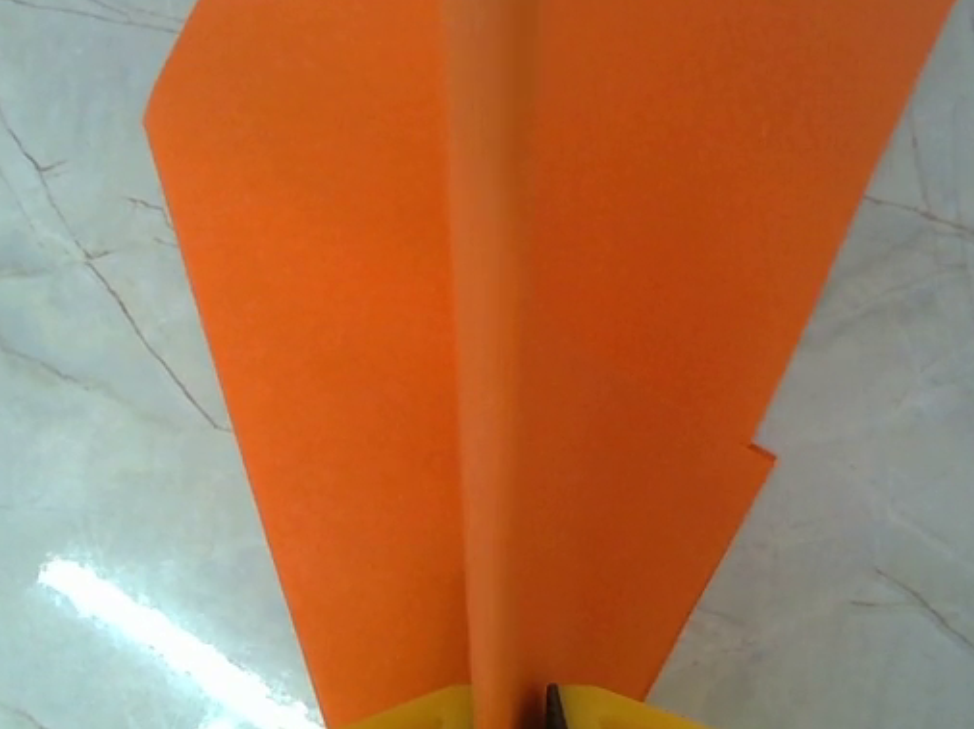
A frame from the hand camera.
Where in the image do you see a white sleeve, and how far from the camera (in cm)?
No white sleeve visible.

